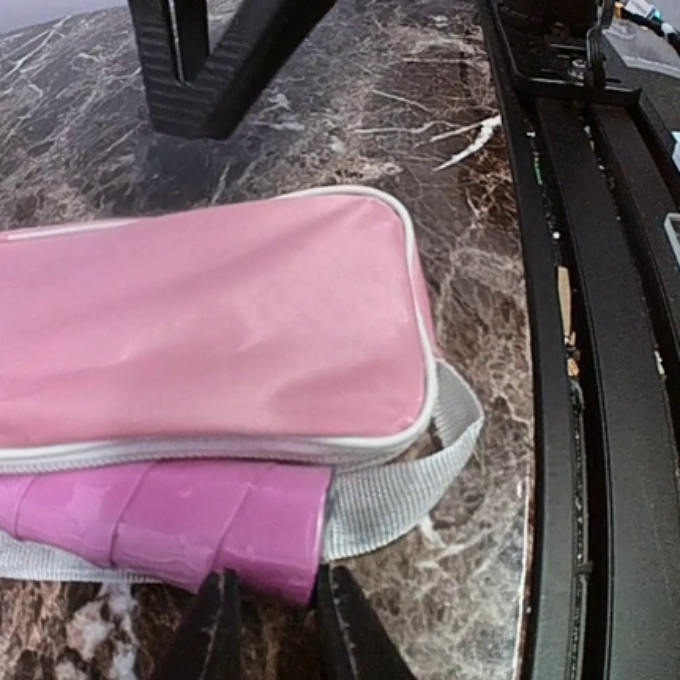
Query: How far do the fingertips need to slide left or right to match up with the grey strap seen at (406, 491)?
Result: right: 28 millimetres
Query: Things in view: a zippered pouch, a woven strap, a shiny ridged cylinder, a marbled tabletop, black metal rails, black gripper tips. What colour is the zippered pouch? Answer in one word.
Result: Pink
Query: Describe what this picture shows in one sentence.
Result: A pink pouch with white trim lies on a dark marbled surface with a pale strap and a shiny purple-pink cylindrical object beside it, near black gripper tips and black metal rails.
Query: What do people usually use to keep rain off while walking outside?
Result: An umbrella or raincoat
Query: How far is it, along the gripper's heading, from the fingertips to the point seen at (153, 507)?
Result: roughly 13 millimetres
